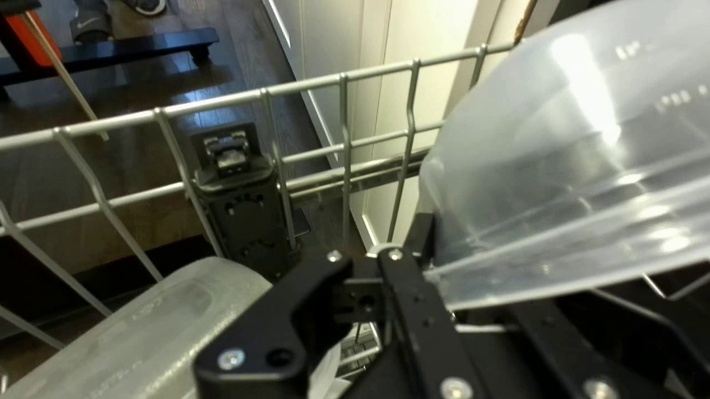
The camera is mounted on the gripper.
<question>How far from the camera would you say the black bracket at (243, 222) is? Tell me briefly.</question>
<answer>The range from the camera to the black bracket at (243, 222) is 25.3 cm.</answer>
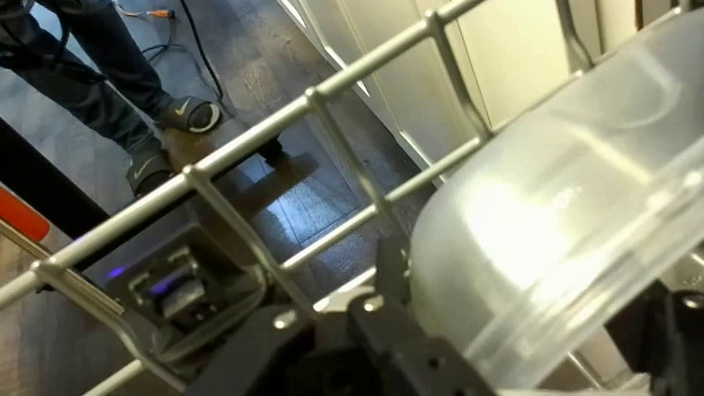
<question>How far from the camera would you say point (265, 71) is? Tell me briefly.</question>
<answer>The range from the camera to point (265, 71) is 175.1 cm.</answer>
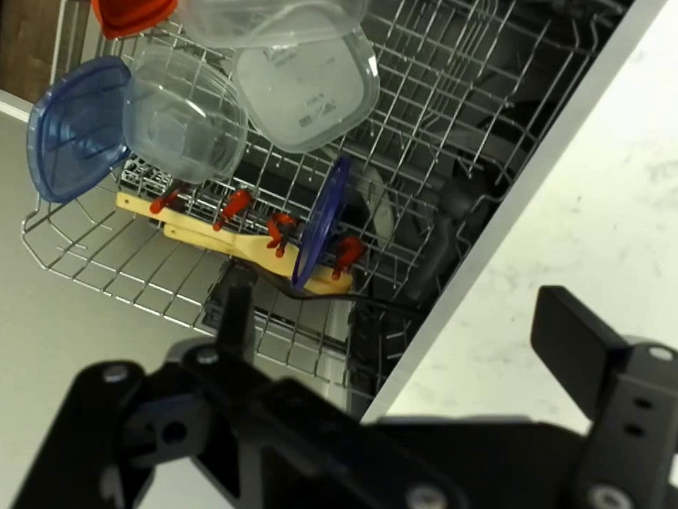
<question>How far from the camera would you say the blue lid at (74, 130) is? Tell me briefly.</question>
<answer>The range from the camera to the blue lid at (74, 130) is 61.4 cm.</answer>
